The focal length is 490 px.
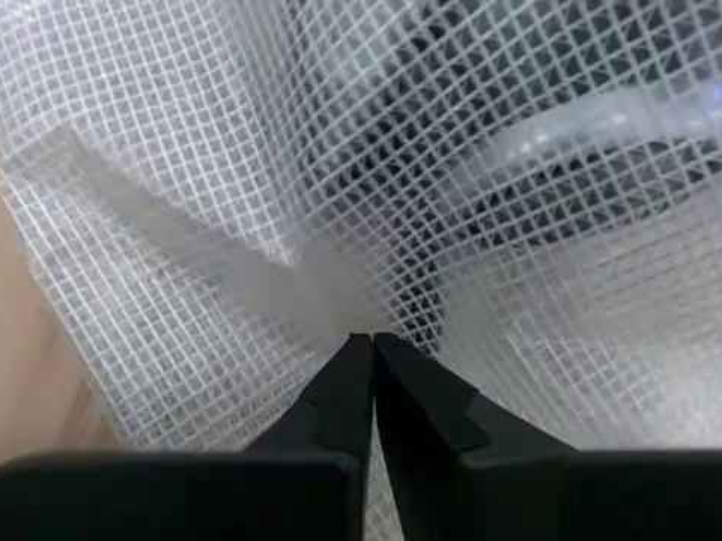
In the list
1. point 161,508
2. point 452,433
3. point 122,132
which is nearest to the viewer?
point 161,508

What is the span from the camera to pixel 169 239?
0.116m

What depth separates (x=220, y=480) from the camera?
0.033 meters

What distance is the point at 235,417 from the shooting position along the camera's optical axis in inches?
4.36

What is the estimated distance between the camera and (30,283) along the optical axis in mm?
105

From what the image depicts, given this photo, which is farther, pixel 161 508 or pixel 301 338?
pixel 301 338

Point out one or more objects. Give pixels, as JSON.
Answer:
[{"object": "mesh bag", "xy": [327, 293]}]

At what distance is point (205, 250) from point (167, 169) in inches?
0.84

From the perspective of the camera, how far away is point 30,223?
108 mm

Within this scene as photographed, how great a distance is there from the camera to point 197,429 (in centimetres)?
10.8

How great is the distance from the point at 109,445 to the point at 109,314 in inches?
1.13

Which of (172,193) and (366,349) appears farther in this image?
(172,193)

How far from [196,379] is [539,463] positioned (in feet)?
0.286

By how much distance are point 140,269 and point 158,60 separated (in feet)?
0.170

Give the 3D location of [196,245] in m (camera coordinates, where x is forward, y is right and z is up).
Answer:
(0.116, -0.040, 0.006)

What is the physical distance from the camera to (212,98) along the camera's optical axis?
11.9 cm

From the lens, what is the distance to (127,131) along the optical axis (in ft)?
0.374

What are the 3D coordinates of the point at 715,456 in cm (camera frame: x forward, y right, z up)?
(3.8, 2.6, -1.4)
